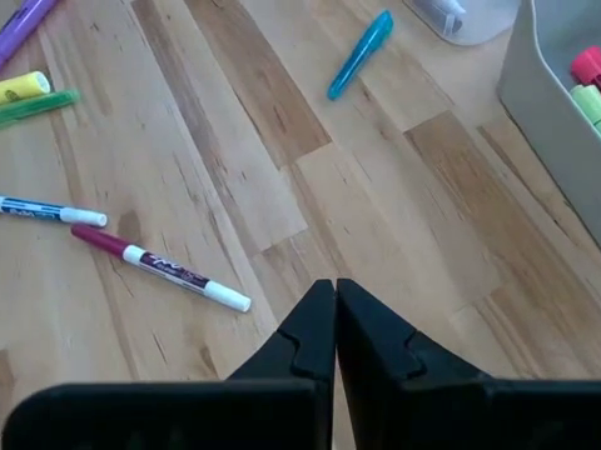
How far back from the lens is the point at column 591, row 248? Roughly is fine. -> 23 cm
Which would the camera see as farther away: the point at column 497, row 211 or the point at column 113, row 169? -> The point at column 113, row 169
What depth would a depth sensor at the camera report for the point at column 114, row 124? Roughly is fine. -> 31 cm
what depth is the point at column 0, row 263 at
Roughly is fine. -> 28 cm
